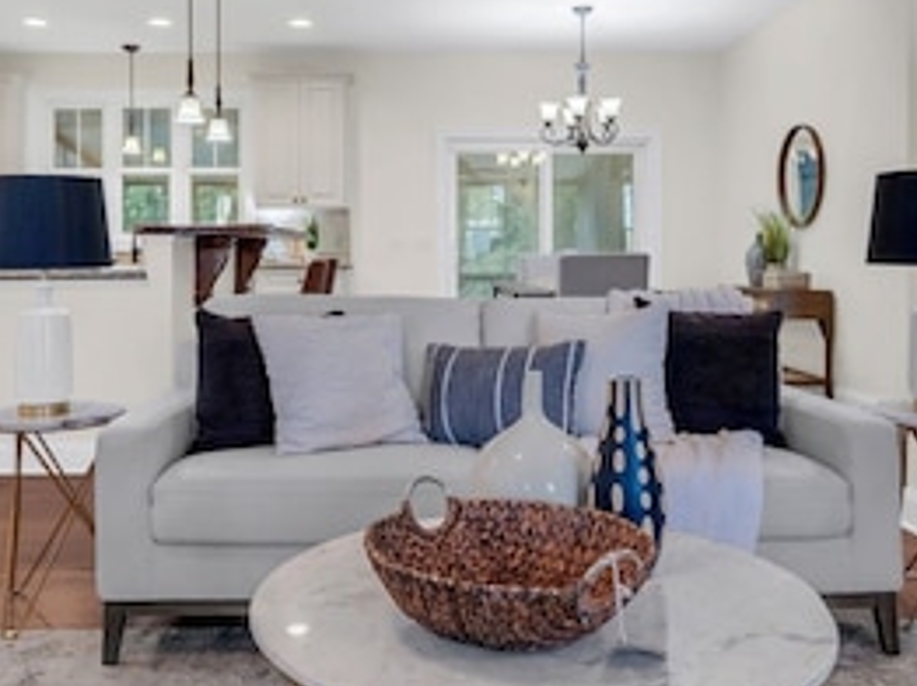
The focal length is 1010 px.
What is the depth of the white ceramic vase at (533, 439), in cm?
155.5
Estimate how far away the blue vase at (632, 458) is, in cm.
151.9
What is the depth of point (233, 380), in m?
2.723
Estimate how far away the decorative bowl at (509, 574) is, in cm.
127.1
